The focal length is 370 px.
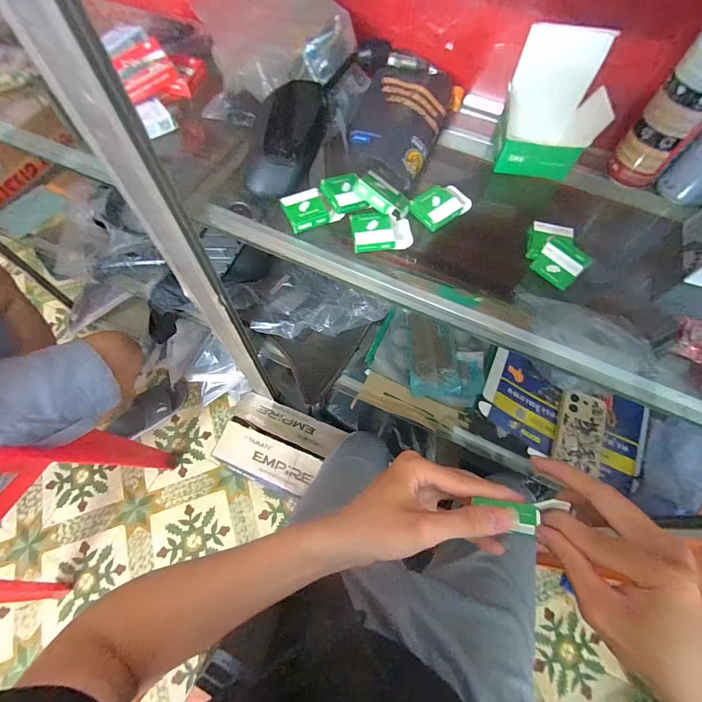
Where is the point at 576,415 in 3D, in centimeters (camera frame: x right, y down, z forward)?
(41.2, 11.8, 66.7)

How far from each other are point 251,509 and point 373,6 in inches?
43.28

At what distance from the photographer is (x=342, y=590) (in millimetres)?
439

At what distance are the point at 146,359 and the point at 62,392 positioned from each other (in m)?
0.454

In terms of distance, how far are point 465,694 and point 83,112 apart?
2.404 feet

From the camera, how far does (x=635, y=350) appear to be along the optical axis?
0.589 m

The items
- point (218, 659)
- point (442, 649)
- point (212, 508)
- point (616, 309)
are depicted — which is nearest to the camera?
point (218, 659)

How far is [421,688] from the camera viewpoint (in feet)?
1.371

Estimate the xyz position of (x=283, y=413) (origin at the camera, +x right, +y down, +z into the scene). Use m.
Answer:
(-0.176, 0.163, 0.948)

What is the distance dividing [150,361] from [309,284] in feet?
2.305

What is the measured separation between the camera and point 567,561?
26.8 centimetres

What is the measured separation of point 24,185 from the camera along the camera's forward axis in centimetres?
90.0

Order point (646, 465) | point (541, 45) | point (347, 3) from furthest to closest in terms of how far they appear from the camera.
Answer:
point (646, 465)
point (347, 3)
point (541, 45)

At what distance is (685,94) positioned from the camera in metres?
0.373

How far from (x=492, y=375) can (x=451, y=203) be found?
37.6cm

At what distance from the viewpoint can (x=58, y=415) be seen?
0.638 metres

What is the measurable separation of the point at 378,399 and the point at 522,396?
267mm

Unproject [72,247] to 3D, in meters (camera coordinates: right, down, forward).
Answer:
(-0.613, -0.227, 0.805)

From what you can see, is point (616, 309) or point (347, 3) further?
point (616, 309)

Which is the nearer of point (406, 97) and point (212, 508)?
point (406, 97)

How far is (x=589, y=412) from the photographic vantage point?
26.42 inches

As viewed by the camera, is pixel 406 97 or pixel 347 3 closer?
pixel 406 97

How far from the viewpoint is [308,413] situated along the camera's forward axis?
38.93 inches
